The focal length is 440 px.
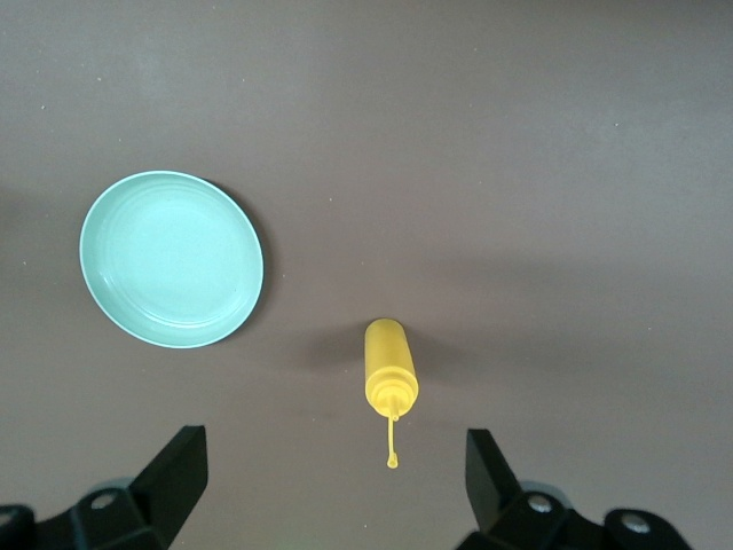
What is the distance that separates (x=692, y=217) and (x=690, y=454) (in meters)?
0.316

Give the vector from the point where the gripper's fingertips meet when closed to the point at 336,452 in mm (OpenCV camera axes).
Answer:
(-32, 167, 408)

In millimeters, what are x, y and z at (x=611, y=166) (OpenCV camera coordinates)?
(263, -120, 480)

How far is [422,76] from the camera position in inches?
17.93

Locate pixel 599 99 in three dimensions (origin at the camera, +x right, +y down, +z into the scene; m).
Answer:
(0.242, -0.187, 0.462)

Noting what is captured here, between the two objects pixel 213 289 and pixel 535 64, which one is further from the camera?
pixel 213 289

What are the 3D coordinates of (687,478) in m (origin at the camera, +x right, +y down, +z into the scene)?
(0.424, 0.269, 0.585)

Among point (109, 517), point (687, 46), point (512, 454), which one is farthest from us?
point (512, 454)

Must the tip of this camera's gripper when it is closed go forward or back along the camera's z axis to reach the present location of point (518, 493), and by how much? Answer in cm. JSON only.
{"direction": "back", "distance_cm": 5.0}

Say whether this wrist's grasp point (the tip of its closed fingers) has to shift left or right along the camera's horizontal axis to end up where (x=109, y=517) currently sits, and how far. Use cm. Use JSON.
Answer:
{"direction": "left", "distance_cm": 4.8}

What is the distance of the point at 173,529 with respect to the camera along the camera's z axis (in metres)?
0.124

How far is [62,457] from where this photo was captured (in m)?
0.572

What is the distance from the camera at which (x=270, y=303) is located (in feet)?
1.701

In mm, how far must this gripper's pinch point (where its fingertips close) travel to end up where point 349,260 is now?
351

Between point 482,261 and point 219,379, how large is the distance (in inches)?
13.68

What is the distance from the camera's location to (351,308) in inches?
20.48

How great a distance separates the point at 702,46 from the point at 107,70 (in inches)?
24.08

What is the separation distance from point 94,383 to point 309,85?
1.447ft

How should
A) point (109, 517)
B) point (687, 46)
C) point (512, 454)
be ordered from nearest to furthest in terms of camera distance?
point (109, 517), point (687, 46), point (512, 454)

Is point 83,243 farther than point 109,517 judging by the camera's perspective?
Yes

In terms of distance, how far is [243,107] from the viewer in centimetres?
46.2

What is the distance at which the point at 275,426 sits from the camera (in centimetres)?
56.2

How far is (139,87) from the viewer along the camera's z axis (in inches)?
18.00

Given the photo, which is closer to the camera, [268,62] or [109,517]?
[109,517]

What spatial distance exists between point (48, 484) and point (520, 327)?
2.111 ft

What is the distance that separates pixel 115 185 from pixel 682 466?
77.1cm

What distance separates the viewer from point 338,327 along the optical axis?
52.6 centimetres
